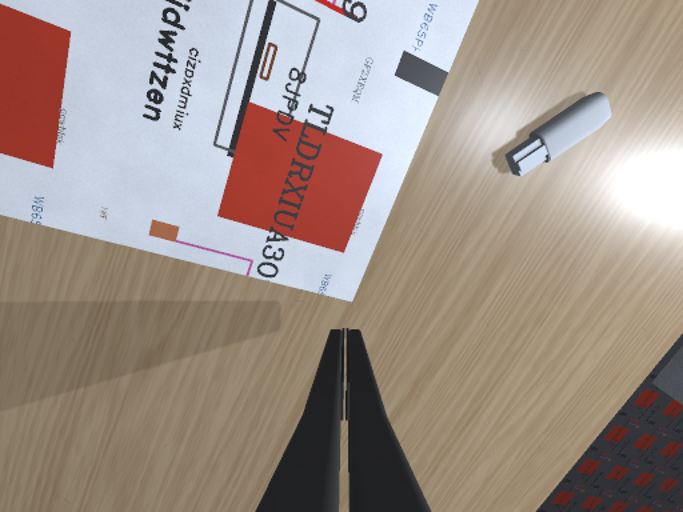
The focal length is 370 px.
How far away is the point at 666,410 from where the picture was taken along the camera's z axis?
142.8cm

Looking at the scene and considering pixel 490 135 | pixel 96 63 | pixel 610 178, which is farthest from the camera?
pixel 610 178

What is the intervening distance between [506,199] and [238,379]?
0.17 meters

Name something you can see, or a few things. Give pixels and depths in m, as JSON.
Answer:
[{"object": "plug", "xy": [559, 134], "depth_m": 0.172}]

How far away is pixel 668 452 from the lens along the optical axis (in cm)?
154.6

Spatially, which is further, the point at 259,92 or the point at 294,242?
the point at 294,242

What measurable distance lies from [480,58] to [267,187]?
11.1cm

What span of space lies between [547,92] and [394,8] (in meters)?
0.08

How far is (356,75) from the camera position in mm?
156

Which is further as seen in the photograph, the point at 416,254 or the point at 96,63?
the point at 416,254

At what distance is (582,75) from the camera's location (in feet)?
0.57

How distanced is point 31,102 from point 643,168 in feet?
0.95

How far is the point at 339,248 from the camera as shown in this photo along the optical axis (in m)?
0.18

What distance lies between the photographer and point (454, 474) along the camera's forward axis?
268 mm

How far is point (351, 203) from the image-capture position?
0.18 m

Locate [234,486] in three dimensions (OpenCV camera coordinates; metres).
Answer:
(-0.067, 0.144, 0.230)

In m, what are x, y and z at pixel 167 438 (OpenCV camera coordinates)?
(-0.098, 0.102, 0.206)

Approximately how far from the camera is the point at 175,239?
166 mm
